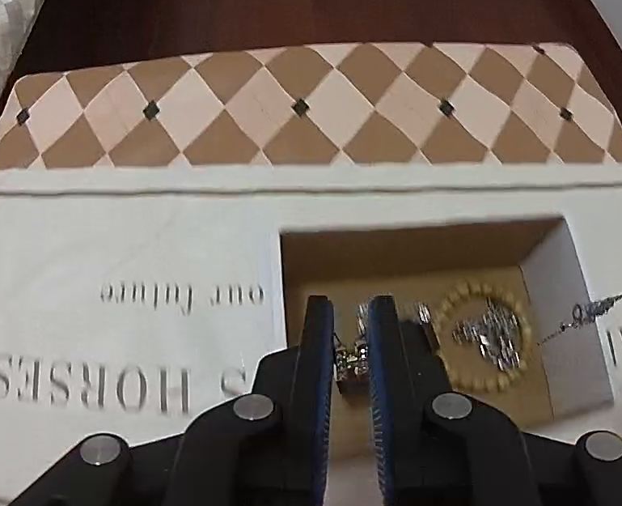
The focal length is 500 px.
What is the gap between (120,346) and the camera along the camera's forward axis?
298 millimetres

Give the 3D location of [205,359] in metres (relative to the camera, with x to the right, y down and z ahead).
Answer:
(-0.065, 0.067, 0.300)

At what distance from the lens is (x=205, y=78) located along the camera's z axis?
38.3 cm

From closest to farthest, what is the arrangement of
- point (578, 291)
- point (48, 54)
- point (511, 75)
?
point (578, 291) → point (511, 75) → point (48, 54)

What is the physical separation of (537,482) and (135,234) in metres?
0.308

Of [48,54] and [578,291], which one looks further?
[48,54]

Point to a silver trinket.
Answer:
(353, 355)

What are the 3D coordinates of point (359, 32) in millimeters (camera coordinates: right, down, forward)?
(106, -491, 1033)

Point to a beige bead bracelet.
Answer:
(484, 334)

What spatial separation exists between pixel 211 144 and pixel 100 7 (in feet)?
3.108

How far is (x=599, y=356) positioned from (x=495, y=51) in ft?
1.006

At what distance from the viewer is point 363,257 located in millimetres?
295

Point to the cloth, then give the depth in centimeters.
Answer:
(99, 278), 31.5 centimeters

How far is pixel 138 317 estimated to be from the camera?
1.007 feet

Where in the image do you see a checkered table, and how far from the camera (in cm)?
(309, 99), 38.1 cm

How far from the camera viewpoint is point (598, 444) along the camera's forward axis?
6.9 cm

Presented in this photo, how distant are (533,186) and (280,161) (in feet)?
0.652

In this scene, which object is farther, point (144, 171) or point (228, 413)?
point (144, 171)

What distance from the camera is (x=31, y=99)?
369 mm

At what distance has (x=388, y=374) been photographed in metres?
0.095

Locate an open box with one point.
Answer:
(572, 278)

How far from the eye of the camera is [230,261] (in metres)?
0.326
